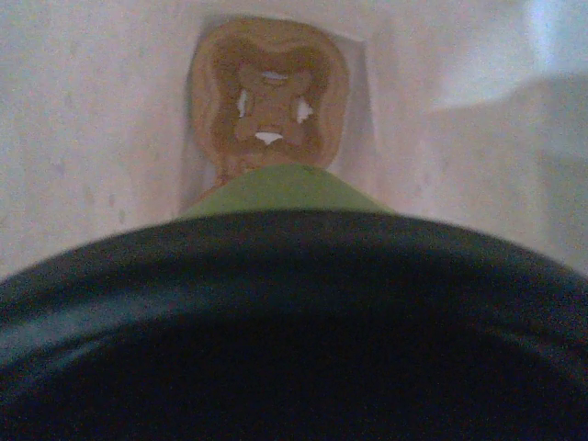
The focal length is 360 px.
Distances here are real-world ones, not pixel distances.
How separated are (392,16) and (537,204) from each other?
20.6 cm

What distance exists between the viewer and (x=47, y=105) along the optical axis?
0.28 meters

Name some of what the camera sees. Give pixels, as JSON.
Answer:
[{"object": "cup carrier", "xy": [268, 92]}]

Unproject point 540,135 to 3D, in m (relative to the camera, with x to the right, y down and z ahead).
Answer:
(0.213, -0.073, 0.307)

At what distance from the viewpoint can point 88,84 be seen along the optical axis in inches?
11.15

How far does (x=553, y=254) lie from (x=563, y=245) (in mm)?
12

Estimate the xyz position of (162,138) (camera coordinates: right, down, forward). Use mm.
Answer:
(-107, -67, 295)

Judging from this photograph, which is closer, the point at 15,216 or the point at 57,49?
the point at 57,49

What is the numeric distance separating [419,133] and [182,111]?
0.20m

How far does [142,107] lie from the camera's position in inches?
11.38

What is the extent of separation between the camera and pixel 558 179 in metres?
0.32

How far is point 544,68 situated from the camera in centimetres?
29.3

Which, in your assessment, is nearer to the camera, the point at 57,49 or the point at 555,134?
the point at 57,49

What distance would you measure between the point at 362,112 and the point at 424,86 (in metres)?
0.05

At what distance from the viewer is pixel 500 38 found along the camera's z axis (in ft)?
0.94

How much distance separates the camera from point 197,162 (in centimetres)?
30.0

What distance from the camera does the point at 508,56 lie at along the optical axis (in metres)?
0.29
